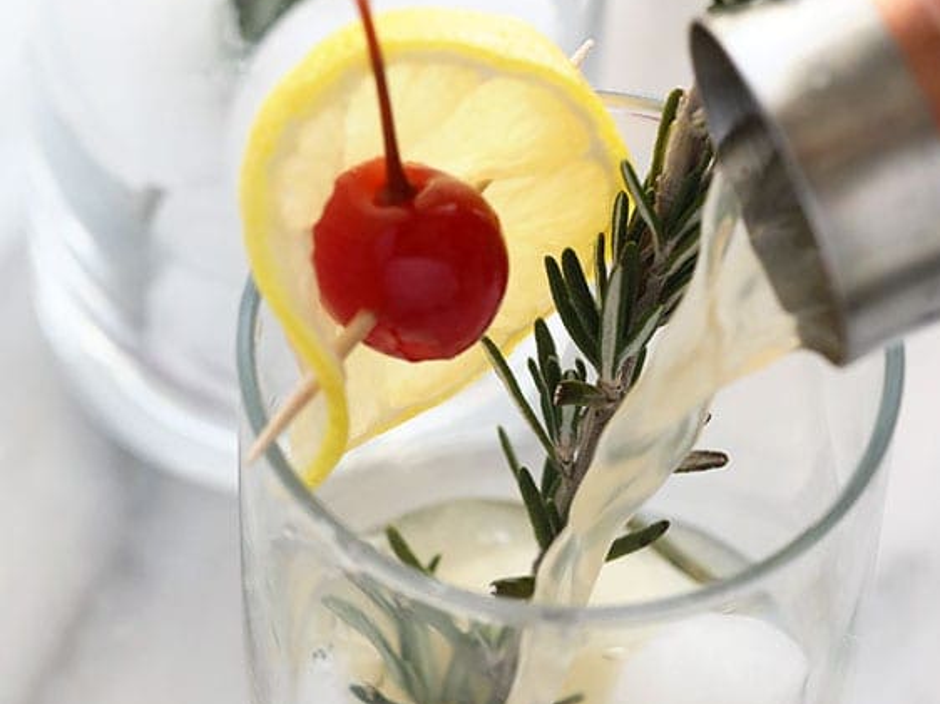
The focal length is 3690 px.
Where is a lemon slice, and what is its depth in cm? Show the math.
Location: (440, 124)
Opposite edges: (293, 455), (526, 27)
Apparent span = √((526 - 293)² + (455 - 27)²) = 487 px
Actual span ≈ 5.3 cm
Depth = focal length · actual span / apparent span = 3690 · 5.3 / 487 = 40.2 cm
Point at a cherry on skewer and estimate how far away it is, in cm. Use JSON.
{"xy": [398, 256], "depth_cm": 38.6}
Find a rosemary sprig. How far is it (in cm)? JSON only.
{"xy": [681, 159], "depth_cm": 39.6}
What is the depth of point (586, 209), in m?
0.42
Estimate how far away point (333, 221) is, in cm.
39.1
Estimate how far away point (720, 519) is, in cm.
46.3
